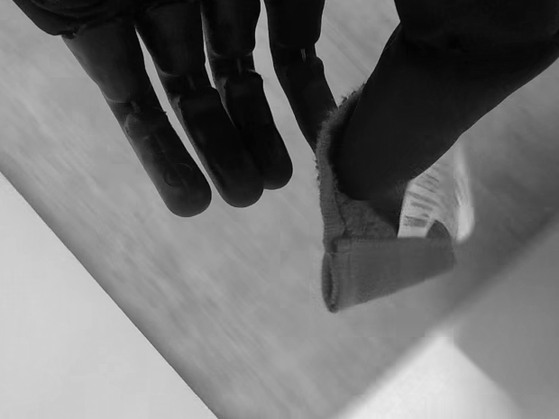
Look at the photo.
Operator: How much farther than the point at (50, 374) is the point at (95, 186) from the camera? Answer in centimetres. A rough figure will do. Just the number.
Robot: 16
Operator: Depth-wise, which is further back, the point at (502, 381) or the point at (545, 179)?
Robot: point at (545, 179)
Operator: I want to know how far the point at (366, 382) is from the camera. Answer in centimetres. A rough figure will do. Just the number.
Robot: 57
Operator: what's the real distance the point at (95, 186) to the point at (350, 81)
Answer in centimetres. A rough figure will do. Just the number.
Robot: 46
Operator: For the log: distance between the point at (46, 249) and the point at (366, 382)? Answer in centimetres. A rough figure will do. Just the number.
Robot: 56
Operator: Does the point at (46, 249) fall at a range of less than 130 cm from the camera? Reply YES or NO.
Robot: YES.
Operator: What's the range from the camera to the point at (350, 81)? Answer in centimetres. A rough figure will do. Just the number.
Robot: 58
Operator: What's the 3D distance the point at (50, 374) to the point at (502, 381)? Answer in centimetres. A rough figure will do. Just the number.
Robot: 54
